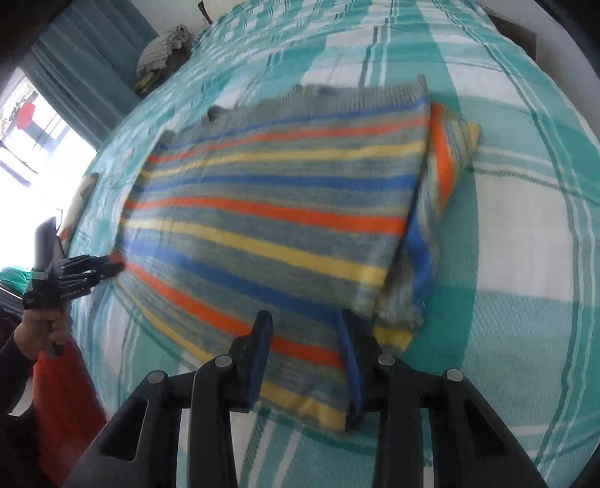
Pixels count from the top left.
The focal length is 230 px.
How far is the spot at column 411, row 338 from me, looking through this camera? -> I'd say 9.5 cm.
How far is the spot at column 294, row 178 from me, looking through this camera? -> I'd say 15.5 cm.
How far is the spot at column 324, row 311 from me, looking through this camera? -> I'd say 11.5 cm.
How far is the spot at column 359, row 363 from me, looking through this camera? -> I'd say 7.7 cm.
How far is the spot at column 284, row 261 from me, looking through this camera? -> I'd say 13.4 cm.
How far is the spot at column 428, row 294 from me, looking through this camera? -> I'd say 9.8 cm.
